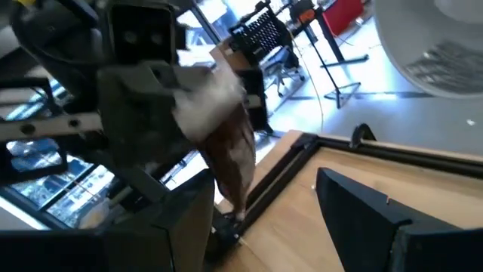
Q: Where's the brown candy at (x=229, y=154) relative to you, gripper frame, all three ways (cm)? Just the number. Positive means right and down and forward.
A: -1.8, -0.9, 0.5
